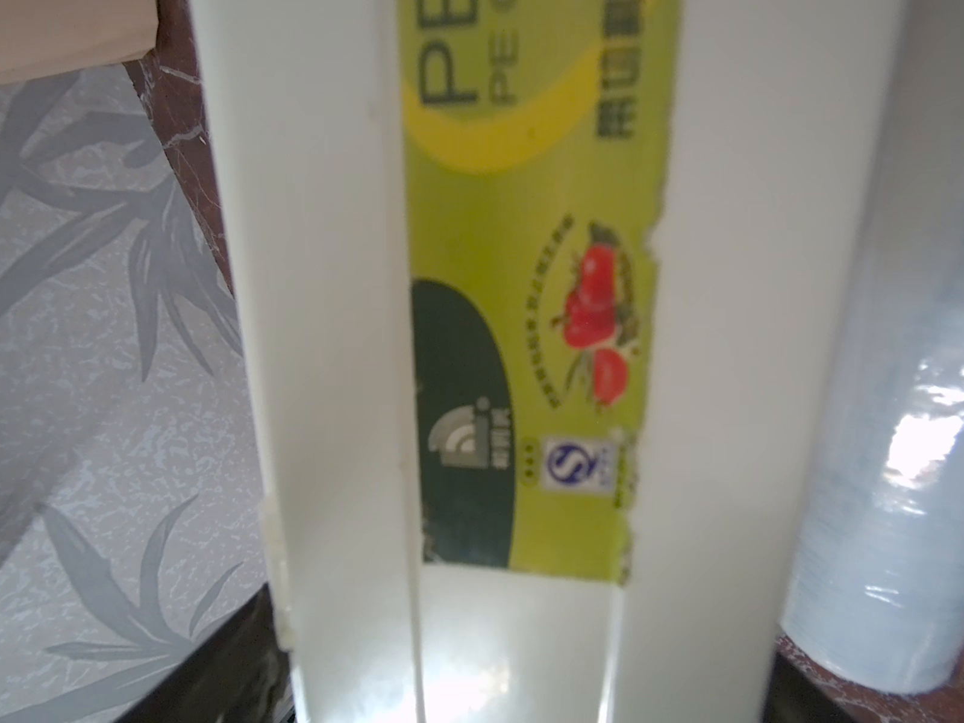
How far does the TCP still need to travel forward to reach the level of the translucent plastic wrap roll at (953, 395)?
roughly 3.1 centimetres
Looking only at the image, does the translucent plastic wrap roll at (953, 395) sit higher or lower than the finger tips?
higher
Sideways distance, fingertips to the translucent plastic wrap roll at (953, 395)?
right 11.9 centimetres
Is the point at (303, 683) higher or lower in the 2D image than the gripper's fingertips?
lower
